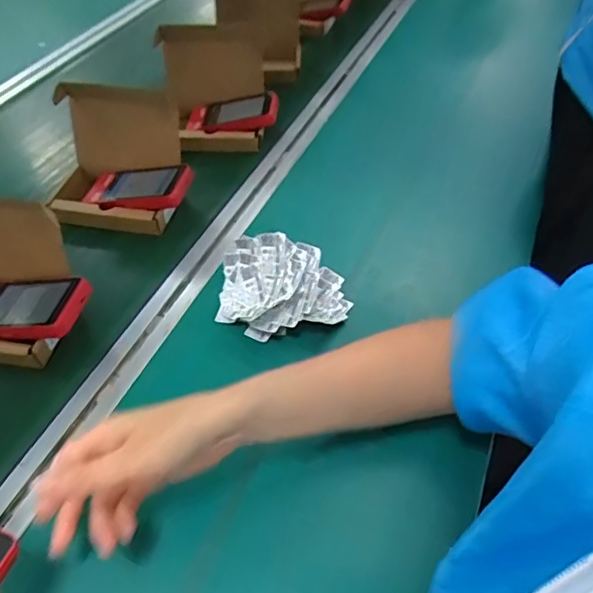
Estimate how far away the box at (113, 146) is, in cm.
63.2
